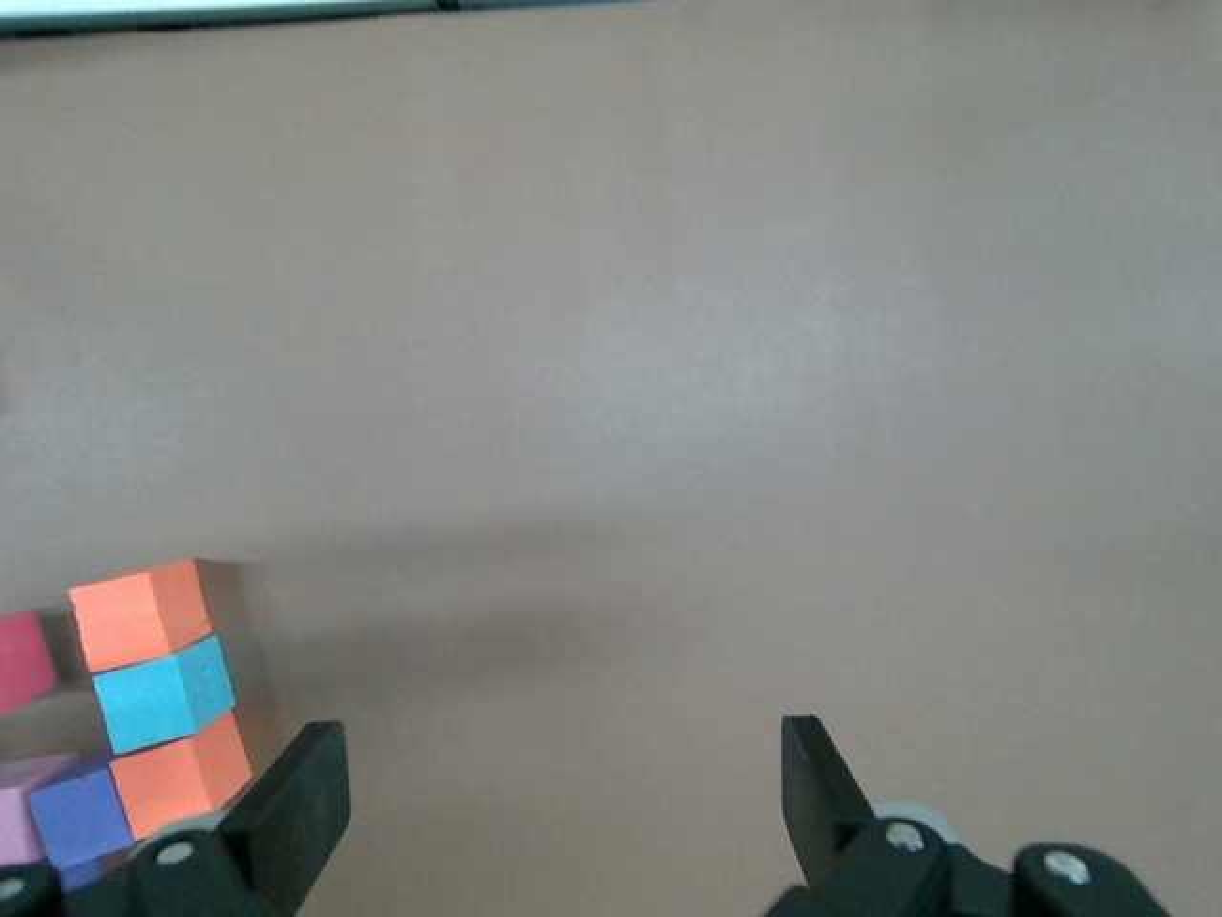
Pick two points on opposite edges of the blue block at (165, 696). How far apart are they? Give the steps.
Physical size ≈ 5.7 cm
Opposite edges: (154, 662), (180, 738)
Apparent size = √((180 − 154)² + (738 − 662)²) = 80 px
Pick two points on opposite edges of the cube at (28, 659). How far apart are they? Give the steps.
Physical size ≈ 6.5 cm
Opposite edges: (28, 612), (28, 702)
Apparent size = 702 − 612 = 90 px
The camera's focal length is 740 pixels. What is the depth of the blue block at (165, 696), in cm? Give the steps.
Depth = focal length × physical size / apparent size = 740 × 5.7 / 80 = 52.7 cm
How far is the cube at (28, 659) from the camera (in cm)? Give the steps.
Depth = focal length × physical size / apparent size = 740 × 6.5 / 90 = 53.4 cm
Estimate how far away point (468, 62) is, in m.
0.570
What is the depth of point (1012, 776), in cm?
59.7
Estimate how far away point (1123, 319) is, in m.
0.585
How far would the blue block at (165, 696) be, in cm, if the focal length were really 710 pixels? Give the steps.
Depth = focal length × physical size / apparent size = 710 × 5.7 / 80 = 50.6 cm
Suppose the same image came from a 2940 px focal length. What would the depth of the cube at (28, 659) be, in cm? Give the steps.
Depth = focal length × physical size / apparent size = 2940 × 6.5 / 90 = 212.3 cm
